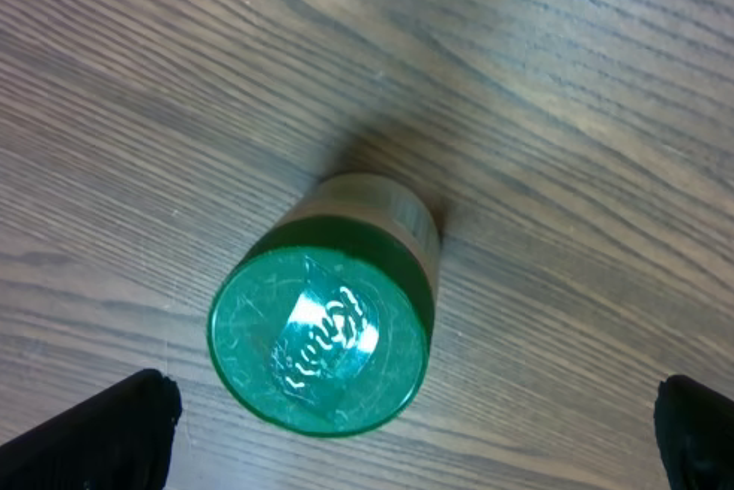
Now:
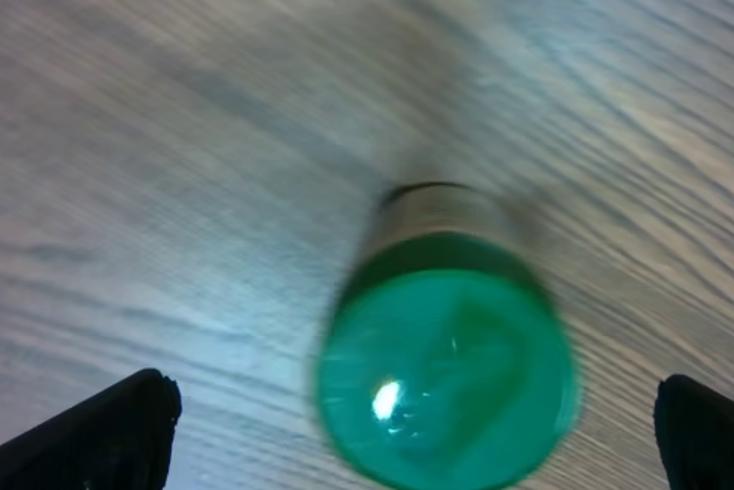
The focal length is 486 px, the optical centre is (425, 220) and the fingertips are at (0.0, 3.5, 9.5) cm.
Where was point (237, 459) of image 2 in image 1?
[220, 424]
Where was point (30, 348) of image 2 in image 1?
[36, 340]
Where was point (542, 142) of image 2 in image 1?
[434, 123]
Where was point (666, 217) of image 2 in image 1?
[564, 183]
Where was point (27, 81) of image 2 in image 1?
out of view
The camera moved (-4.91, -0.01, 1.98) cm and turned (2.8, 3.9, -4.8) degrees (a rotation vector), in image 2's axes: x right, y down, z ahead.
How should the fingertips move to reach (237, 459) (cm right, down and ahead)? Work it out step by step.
In image 1: (220, 424)
Lens distortion: small
Corrected for the turn = (220, 424) rotated by (-2.8, -3.9, 4.8) degrees = (156, 440)
Disparity in x = 156 - 237 = -81 px
Pixels from centre = 156 - 425 = -269 px
Depth = (focal length * move right - pixels from centre * move ahead) / disparity = (486 * (-4.91) - (-269) * 1.98) / (-81) = (-2386.26 - (-532.62)) / (-81) = -1853.64 / (-81) = 22.9 cm
Right of the camera = (x - centre x) * depth / focal length = (237 - 425) * 22.9 / 486 = -8.9 cm
Down from the camera = (y - centre y) * depth / focal length = (459 - 220) * 22.9 / 486 = 11.3 cm
Offset = (right, down, depth) - fingertips = (-8.9, 11.3, 22.9) - (0.0, 3.5, 9.5) = (-8.9, 7.8, 13.4) cm
Between the fingers? no
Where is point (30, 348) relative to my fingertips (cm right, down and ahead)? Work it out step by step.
In image 1: (36, 340)
Lens distortion: small
Corrected for the turn = (36, 340) rotated by (-2.8, -3.9, 4.8) degrees = (-37, 337)
Disparity in x = -37 - 30 = -67 px
Pixels from centre = -37 - 425 = -462 px
Depth = (focal length * move right - pixels from centre * move ahead) / disparity = (486 * (-4.91) - (-462) * 1.98) / (-67) = (-2386.26 - (-914.76)) / (-67) = -1471.5 / (-67) = 22.0 cm
Right of the camera ~ -18.1 cm
Down from the camera ~ 5.9 cm
Offset = (right, down, depth) - fingertips = (-18.1, 5.9, 22.0) - (0.0, 3.5, 9.5) = (-18.1, 2.4, 12.5) cm
Between the fingers? no
